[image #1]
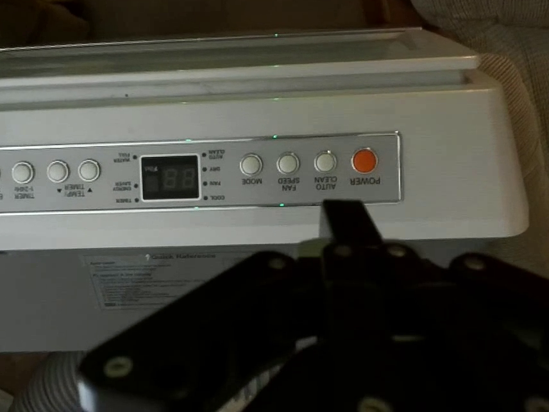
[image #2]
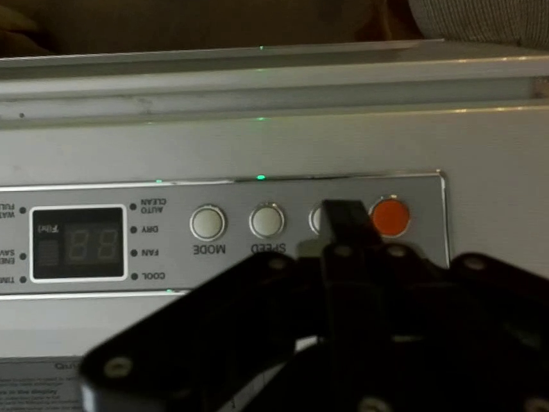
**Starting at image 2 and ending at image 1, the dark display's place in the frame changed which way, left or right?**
Right

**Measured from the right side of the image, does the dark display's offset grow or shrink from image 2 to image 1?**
Shrink

